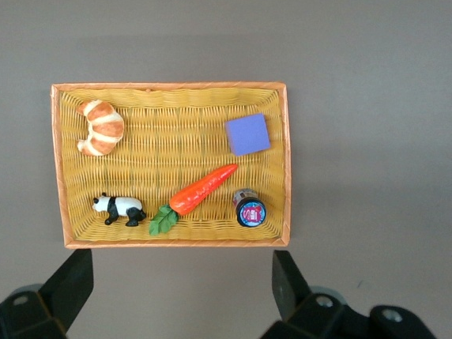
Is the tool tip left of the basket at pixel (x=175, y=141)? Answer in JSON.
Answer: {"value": false}
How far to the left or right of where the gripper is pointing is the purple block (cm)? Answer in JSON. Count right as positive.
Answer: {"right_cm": 8.7}
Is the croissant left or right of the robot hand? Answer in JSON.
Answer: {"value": "left"}
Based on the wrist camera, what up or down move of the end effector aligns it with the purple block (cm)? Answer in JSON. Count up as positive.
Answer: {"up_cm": 6.7}
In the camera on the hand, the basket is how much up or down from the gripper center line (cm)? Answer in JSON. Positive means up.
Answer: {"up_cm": 4.6}
